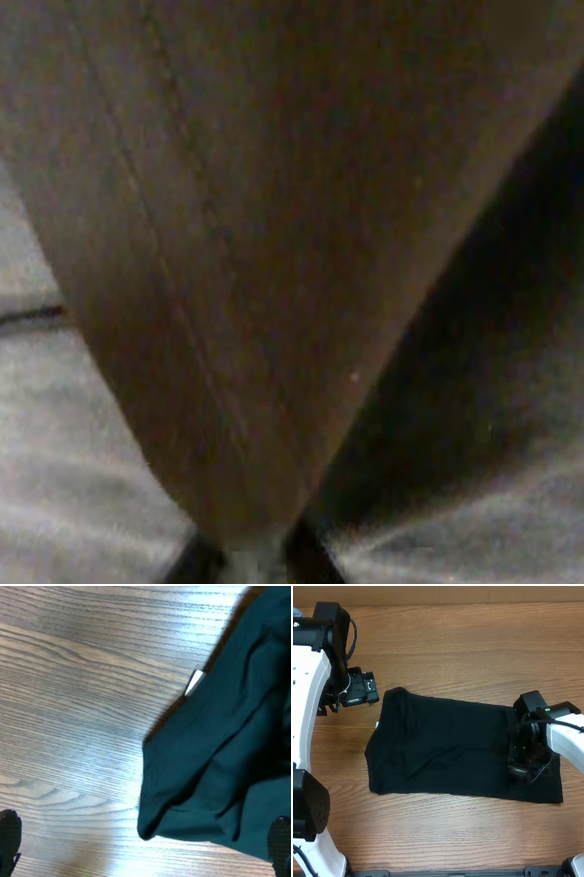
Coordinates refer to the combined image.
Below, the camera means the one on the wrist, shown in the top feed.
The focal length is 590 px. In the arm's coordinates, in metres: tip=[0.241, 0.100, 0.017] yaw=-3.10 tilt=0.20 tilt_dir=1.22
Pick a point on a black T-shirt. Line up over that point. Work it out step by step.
Black T-shirt: at (220, 272)
Where the gripper would land: (259, 447)
Error right in the picture ≈ -0.006 m
Error up in the picture ≈ 0.037 m
Picture right, in the arm's axes = (cos(yaw), sin(yaw)) = (cos(-3.10), sin(-3.10)) = (-0.999, -0.042)
Picture up, in the arm's axes = (-sin(yaw), cos(yaw)) = (0.042, -0.999)
Move = error right · picture right + error up · picture up = -0.006 · (-0.999, -0.042) + 0.037 · (0.042, -0.999) = (0.008, -0.037) m
Goal = tip + move = (0.241, 0.100) + (0.008, -0.037) = (0.249, 0.063) m
Distance to move = √(0.008² + (-0.037)²) = 0.038 m
Lined up already (within 0.02 m)? 0.038 ≥ 0.02, so no
